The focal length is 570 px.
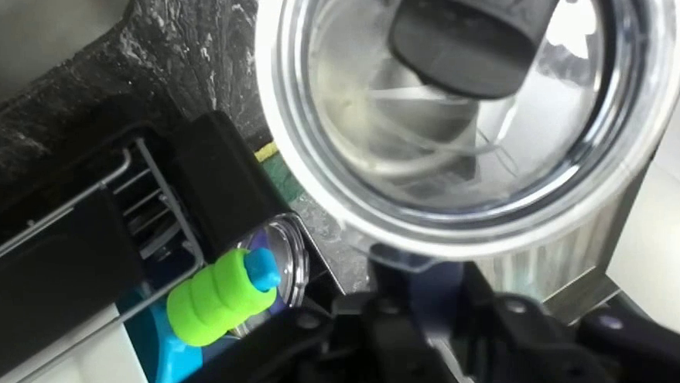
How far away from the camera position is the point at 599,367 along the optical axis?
0.326 feet

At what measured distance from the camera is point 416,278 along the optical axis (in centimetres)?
13.9

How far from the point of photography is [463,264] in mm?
152

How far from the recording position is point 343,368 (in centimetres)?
12.0

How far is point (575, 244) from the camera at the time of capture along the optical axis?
4.851m

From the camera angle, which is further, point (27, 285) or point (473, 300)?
point (27, 285)

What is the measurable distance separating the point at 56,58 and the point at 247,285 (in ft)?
0.731

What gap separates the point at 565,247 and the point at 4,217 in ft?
16.140

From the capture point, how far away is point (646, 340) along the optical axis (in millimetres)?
115

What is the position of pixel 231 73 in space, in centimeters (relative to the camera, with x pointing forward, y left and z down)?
(43.9, 8.4, -9.1)

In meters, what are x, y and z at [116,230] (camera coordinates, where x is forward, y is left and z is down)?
(0.343, 0.137, 0.024)

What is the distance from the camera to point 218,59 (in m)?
0.424

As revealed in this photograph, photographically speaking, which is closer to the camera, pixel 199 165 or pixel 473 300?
pixel 473 300

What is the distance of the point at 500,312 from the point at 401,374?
0.129 ft

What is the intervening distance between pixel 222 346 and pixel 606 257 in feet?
18.070

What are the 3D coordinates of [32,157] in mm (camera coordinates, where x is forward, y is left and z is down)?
(402, 221, -24)

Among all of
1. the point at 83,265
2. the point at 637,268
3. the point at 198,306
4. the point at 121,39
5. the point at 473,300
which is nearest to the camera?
the point at 473,300

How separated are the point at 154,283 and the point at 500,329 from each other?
24.9 cm

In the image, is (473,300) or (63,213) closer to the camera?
(473,300)

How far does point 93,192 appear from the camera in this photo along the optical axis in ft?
1.206

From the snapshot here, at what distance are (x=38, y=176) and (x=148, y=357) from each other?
165mm

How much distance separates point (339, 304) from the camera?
0.137 meters

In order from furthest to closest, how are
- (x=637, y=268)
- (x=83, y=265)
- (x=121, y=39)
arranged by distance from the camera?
(x=637, y=268) → (x=121, y=39) → (x=83, y=265)
